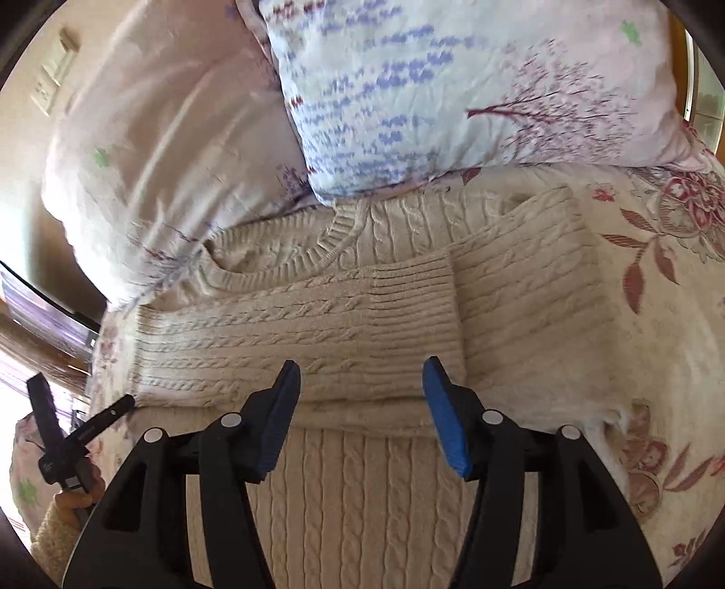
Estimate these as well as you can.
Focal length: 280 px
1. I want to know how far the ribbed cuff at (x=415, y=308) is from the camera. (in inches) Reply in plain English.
Close to 6.5 inches.
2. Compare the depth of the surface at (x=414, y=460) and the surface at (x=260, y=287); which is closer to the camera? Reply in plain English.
Should be the surface at (x=414, y=460).
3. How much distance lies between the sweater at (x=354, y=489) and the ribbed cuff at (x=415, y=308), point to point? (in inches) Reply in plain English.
I get 4.4 inches.
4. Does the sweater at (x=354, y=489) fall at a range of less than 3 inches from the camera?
No
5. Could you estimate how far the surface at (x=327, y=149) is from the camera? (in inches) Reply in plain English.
Its depth is about 7.9 inches.
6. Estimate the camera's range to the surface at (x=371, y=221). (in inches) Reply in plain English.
Around 8.5 inches.
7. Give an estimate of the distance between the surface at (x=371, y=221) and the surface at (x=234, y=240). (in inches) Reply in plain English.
It's about 6.2 inches.
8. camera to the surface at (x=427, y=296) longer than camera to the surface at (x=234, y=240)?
No
